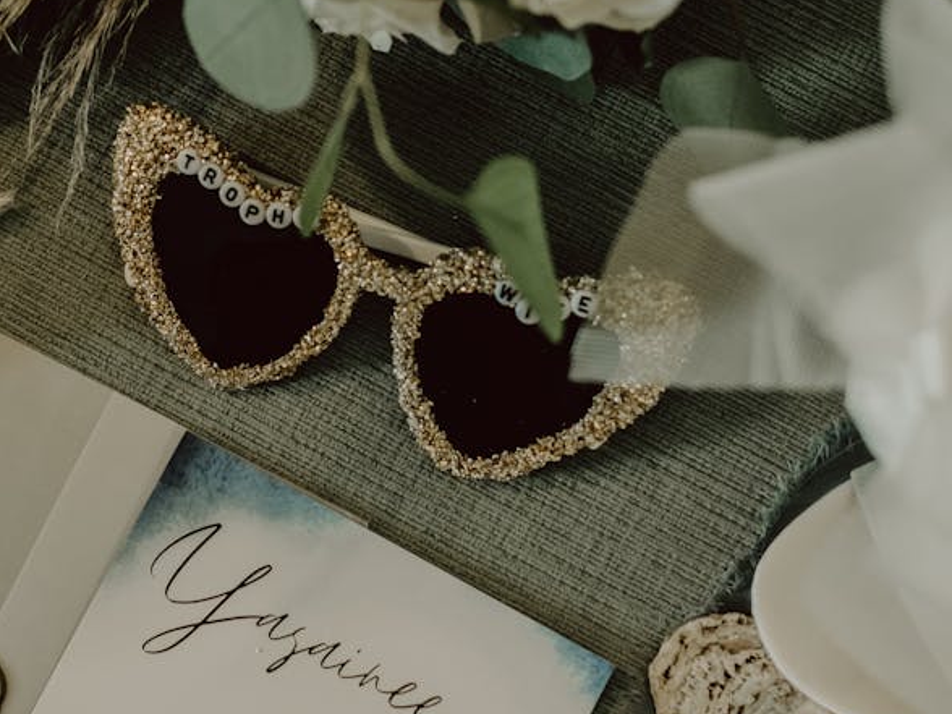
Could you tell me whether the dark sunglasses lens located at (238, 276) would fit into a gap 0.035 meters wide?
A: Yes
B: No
B: No
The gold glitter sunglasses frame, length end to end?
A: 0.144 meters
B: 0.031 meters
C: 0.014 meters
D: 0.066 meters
A: 0.144 meters
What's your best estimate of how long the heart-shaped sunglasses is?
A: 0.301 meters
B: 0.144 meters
B: 0.144 meters
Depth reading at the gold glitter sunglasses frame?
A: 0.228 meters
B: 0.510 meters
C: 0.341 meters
B: 0.510 meters
